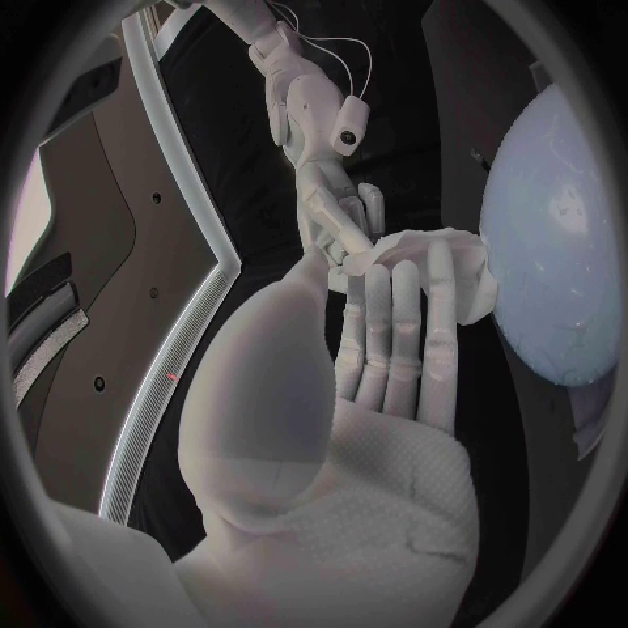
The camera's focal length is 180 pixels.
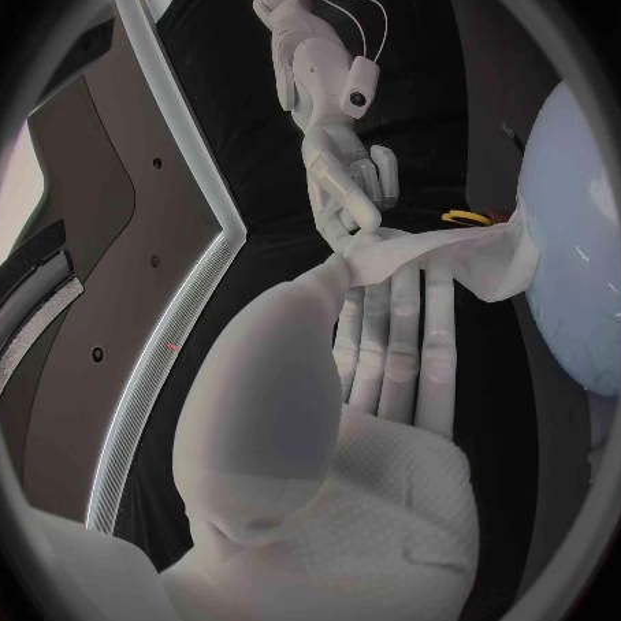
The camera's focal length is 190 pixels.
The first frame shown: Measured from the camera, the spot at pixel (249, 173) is 109.4 cm away.
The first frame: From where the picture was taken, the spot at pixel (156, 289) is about 93.0 cm away.
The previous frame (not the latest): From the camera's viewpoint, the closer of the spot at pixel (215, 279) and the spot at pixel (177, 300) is the spot at pixel (177, 300).
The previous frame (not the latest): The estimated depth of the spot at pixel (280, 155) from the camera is 95.9 cm.
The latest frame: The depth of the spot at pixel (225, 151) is 117.7 cm.
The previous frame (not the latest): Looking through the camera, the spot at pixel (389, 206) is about 103.3 cm away.
